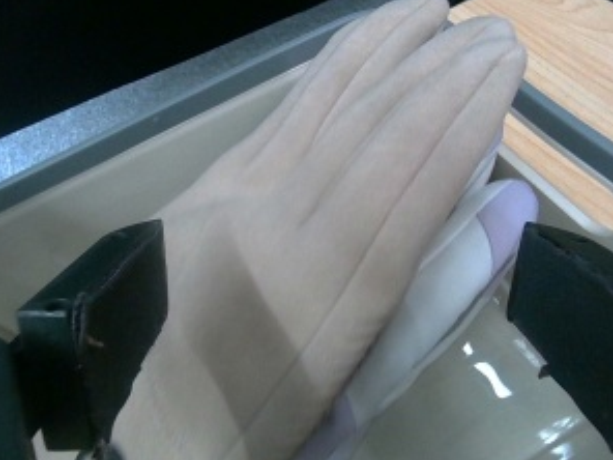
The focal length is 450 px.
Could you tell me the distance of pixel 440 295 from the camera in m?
0.141

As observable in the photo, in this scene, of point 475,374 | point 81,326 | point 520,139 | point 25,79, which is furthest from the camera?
point 25,79

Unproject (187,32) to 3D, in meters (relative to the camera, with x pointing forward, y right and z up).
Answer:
(1.000, -0.269, 0.446)

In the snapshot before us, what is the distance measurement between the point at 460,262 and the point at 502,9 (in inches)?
10.76

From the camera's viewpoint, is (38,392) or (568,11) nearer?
(38,392)

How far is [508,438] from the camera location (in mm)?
187

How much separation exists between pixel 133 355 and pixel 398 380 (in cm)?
8.5

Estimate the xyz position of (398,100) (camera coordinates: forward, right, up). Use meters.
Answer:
(0.159, 0.032, 0.046)

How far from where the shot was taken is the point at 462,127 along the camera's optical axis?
0.134 m

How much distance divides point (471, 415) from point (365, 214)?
0.389 ft

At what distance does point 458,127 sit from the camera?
134 mm

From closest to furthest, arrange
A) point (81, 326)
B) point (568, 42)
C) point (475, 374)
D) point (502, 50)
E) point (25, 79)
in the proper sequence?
1. point (81, 326)
2. point (502, 50)
3. point (475, 374)
4. point (568, 42)
5. point (25, 79)

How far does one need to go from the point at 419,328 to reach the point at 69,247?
0.544 ft

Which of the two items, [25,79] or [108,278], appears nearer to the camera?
[108,278]

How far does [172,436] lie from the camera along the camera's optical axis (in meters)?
0.126

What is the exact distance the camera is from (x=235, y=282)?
0.146 meters

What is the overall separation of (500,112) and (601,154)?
44 millimetres

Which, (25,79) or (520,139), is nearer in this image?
(520,139)

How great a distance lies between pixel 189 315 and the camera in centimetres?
15.0

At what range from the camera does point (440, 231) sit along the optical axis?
0.488 feet

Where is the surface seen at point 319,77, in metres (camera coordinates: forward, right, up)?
(0.180, 0.005, 0.061)

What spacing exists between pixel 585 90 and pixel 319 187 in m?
0.223

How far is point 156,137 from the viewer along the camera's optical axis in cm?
20.0
